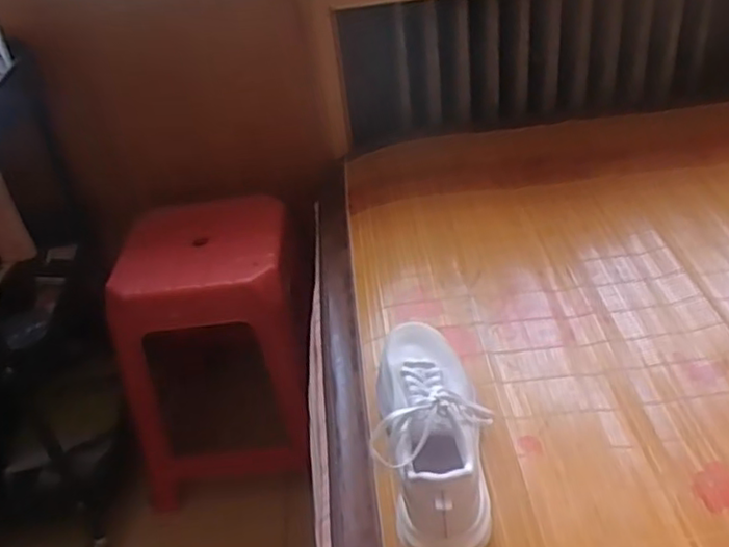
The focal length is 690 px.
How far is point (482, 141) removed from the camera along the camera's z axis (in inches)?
50.54

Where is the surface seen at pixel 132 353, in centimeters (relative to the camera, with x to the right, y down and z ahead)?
(-38.9, 13.3, 115.0)

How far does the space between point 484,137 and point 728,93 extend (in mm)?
602

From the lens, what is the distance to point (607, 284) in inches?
36.44

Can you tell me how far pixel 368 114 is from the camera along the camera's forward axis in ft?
4.640

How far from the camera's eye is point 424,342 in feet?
2.503

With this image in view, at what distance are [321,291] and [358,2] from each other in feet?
1.986

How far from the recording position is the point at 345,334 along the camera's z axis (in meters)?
0.907

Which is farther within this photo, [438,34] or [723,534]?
[438,34]

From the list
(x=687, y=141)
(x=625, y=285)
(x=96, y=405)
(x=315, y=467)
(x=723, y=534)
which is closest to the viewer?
(x=723, y=534)

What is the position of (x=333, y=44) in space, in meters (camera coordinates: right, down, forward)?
(-0.059, -0.436, 1.305)

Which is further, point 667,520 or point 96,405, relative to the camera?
point 96,405

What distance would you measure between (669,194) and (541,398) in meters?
0.506

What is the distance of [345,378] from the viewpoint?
0.842 meters

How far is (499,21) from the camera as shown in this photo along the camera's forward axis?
1.404 m

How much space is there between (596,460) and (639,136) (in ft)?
2.663

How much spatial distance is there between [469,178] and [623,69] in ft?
1.887

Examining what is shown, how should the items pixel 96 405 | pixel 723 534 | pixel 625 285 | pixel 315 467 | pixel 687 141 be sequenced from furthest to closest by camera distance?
pixel 96 405 → pixel 687 141 → pixel 625 285 → pixel 315 467 → pixel 723 534

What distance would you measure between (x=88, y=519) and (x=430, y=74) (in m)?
1.088

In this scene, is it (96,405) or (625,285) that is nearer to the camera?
(625,285)

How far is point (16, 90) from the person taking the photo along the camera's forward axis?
4.221ft

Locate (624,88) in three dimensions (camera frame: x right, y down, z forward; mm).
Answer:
(571, -406, 1506)

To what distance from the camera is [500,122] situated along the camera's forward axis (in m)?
1.518
